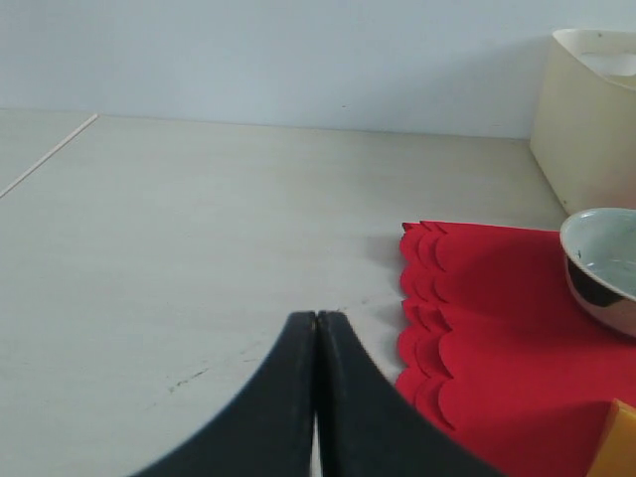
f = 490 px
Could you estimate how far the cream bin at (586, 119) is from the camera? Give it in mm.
It's about 469 mm away.
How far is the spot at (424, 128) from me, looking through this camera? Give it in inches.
Roughly 26.0 in.
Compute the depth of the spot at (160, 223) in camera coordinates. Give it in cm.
The depth is 47.2 cm.
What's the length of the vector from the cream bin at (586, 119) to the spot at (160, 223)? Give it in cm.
Estimated: 41.9 cm.
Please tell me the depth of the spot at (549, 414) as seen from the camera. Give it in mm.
Roughly 296 mm from the viewpoint.
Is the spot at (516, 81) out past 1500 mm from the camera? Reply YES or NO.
NO
